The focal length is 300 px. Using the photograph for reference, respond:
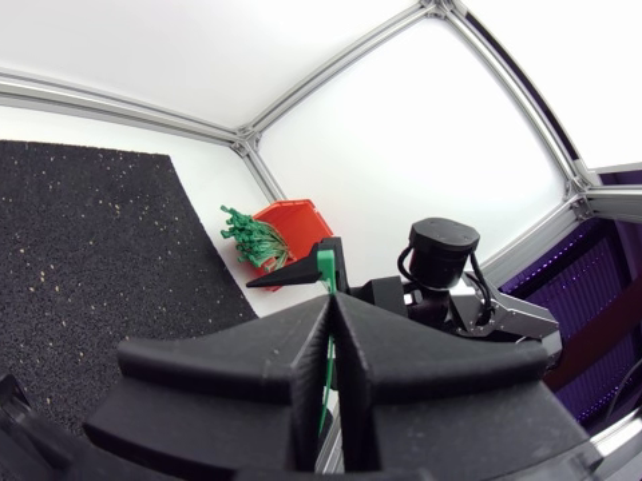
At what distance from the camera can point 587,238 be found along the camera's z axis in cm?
197.1

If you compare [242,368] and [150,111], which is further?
[150,111]

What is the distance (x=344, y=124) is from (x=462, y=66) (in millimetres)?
388

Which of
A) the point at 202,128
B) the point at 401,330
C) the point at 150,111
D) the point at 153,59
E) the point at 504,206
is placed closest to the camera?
the point at 401,330

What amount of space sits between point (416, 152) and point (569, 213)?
0.477m

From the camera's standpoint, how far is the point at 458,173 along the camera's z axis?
739mm

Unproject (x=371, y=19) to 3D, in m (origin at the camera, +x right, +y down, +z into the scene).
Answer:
(0.133, -0.599, 0.657)

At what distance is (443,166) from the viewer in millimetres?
747

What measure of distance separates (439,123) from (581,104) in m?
0.394

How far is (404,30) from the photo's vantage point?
0.705 meters

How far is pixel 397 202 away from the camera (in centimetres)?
79.9

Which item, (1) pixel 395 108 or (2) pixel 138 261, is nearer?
(2) pixel 138 261

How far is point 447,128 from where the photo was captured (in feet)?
2.387

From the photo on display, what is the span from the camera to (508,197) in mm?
708

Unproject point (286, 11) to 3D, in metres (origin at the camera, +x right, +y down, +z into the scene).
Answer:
(-0.075, -0.470, 0.493)

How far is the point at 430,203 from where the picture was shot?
0.774m

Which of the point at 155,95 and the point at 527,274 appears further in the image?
the point at 527,274

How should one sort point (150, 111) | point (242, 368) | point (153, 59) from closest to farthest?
1. point (242, 368)
2. point (153, 59)
3. point (150, 111)

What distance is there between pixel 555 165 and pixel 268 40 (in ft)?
2.701

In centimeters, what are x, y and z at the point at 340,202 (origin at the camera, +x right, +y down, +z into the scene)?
(5.4, -10.7, 84.5)

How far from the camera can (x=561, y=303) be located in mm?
2100

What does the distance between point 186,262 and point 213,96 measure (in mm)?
431

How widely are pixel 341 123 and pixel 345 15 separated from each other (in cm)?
30.8
